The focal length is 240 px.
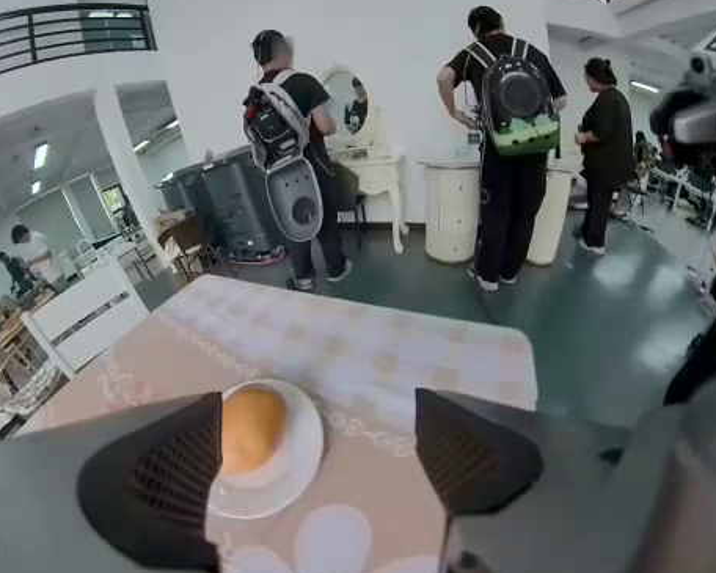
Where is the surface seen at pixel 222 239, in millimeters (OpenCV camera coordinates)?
(-1406, -494, 2183)

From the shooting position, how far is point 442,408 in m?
0.07

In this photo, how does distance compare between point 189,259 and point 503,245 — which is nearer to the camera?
point 503,245

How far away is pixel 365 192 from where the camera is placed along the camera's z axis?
1845 millimetres

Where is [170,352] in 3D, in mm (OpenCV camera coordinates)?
(-318, 118, 324)

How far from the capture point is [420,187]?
2.09 m

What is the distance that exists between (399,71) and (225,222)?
2.06 metres

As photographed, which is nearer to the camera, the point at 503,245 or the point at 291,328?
the point at 291,328

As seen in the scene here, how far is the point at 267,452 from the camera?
0.579 feet

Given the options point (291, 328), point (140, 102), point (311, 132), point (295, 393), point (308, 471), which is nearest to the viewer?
point (308, 471)

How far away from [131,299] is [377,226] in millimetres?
2199

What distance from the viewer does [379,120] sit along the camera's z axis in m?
1.83

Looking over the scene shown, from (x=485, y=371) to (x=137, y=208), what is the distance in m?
3.44

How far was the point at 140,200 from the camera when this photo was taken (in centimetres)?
196.7

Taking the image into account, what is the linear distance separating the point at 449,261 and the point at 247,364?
69.65 inches

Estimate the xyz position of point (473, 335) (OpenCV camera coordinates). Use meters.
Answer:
(0.155, 0.065, 0.305)

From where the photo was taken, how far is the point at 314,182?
120.6cm

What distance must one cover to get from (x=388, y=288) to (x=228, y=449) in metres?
1.56

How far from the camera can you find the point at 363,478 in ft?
0.60

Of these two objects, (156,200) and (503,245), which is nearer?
(503,245)

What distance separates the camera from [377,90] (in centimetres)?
167.5

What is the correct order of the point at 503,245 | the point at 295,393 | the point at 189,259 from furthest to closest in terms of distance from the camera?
the point at 189,259, the point at 503,245, the point at 295,393

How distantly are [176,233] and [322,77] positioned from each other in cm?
188.8
